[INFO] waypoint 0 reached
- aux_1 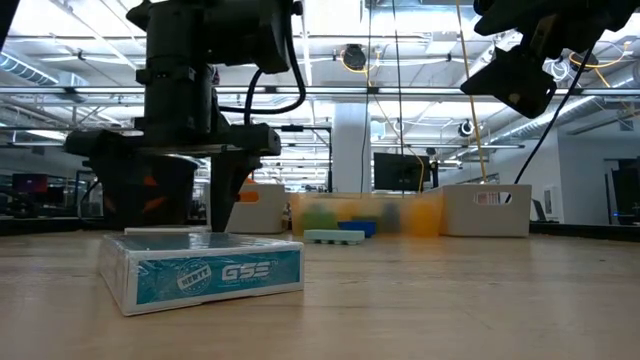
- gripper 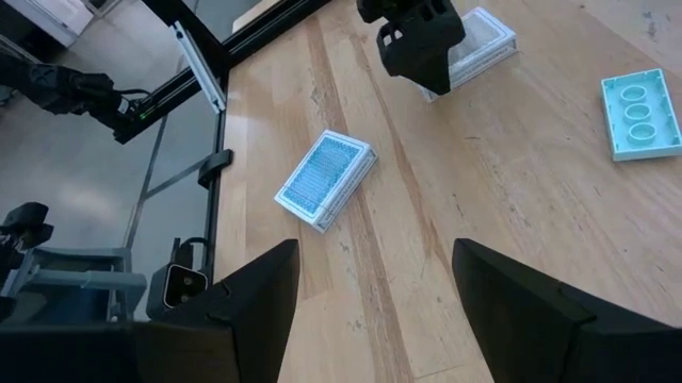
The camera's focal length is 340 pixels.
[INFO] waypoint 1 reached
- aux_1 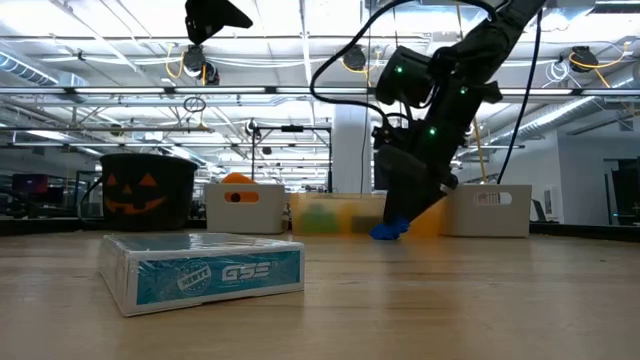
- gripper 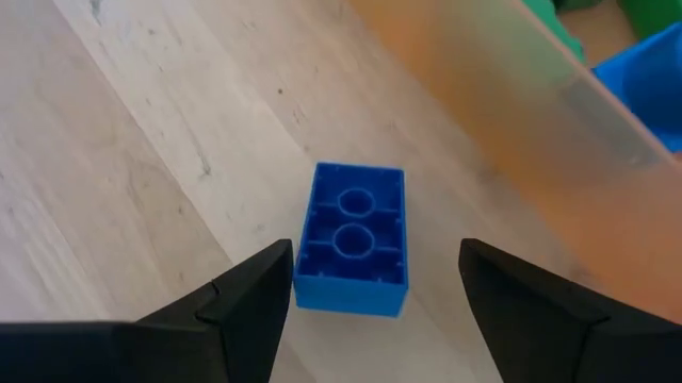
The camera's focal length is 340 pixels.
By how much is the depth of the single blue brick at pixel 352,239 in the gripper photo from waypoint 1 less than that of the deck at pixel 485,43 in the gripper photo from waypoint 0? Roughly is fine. 0.20 m
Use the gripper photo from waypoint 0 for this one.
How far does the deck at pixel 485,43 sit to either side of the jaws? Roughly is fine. right by 0.12 m
